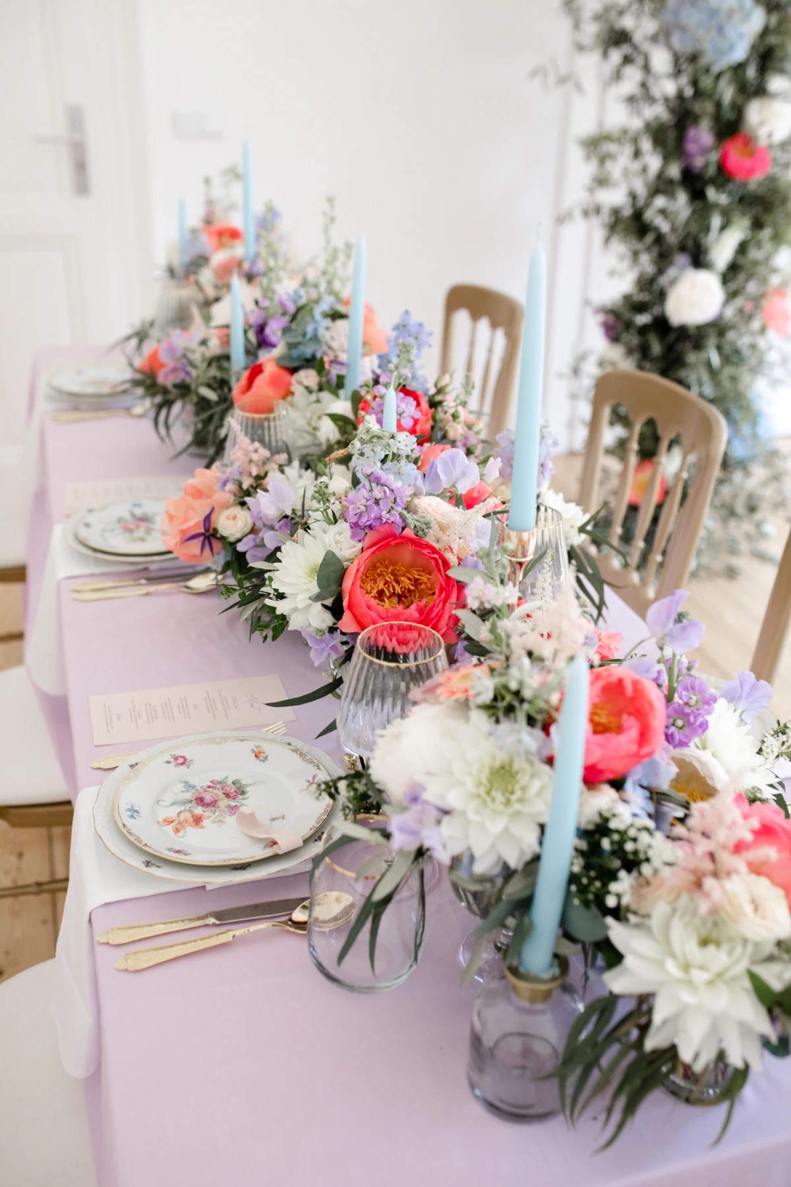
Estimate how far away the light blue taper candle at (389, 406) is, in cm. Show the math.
Opposite edges: (390, 385), (390, 432)
Real size ≈ 5.0 cm
Size in the image = 432 - 385 = 47 px
Focal length ≈ 990 px
Depth = focal length · real size / size in the image = 990 · 5.0 / 47 = 105.3 cm
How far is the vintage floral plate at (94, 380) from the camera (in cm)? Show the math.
Opposite edges: (48, 387), (130, 379)
Real size ≈ 19.6 cm
Size in the image = √((130 - 48)² + (387 - 379)²) = 82 px
Depth = focal length · real size / size in the image = 990 · 19.6 / 82 = 236.6 cm
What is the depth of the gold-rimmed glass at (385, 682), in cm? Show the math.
Opposite edges: (441, 637), (344, 749)
Real size ≈ 12.4 cm
Size in the image = √((441 - 344)² + (749 - 637)²) = 148 px
Depth = focal length · real size / size in the image = 990 · 12.4 / 148 = 82.9 cm
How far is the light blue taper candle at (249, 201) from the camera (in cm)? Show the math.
Opposite edges: (246, 141), (250, 260)
Real size ≈ 24.8 cm
Size in the image = √((250 - 246)² + (260 - 141)²) = 119 px
Depth = focal length · real size / size in the image = 990 · 24.8 / 119 = 206.3 cm
